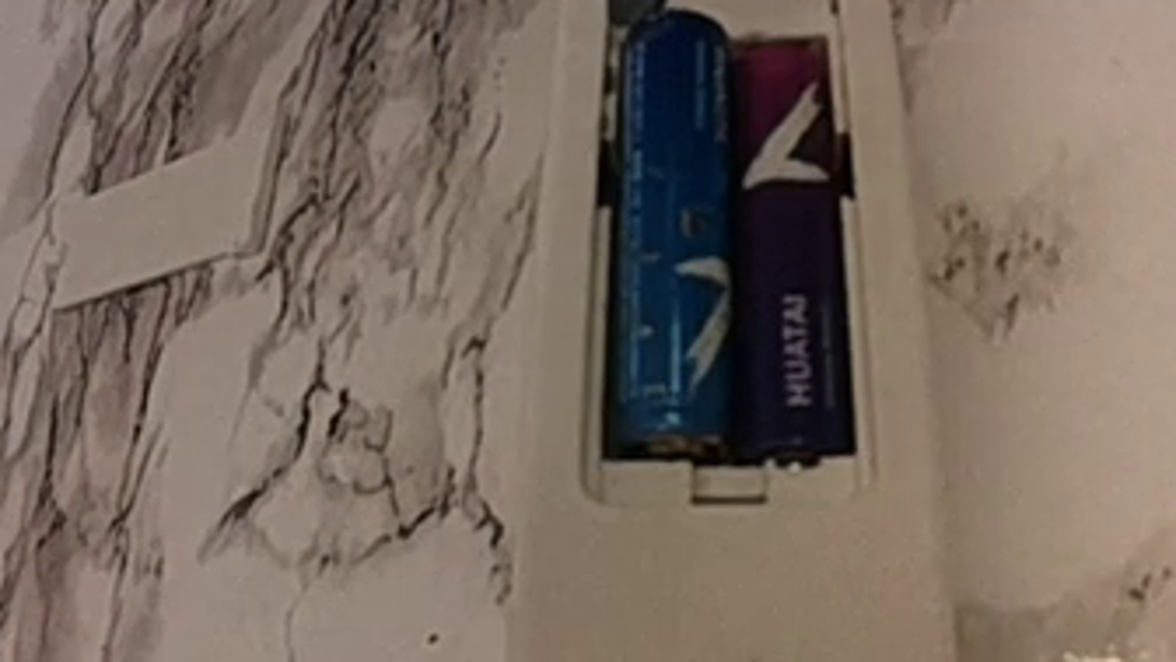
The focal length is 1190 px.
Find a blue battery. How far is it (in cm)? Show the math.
Position in the image: (673, 187)
Edges: (614, 234), (729, 234)
Apparent span = 729 - 614 = 115 px
Actual span ≈ 1.1 cm
Depth = focal length * actual span / apparent span = 1190 * 1.1 / 115 = 11.4 cm
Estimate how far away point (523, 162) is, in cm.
16.0
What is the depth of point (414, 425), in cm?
14.7
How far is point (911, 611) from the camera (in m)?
0.09
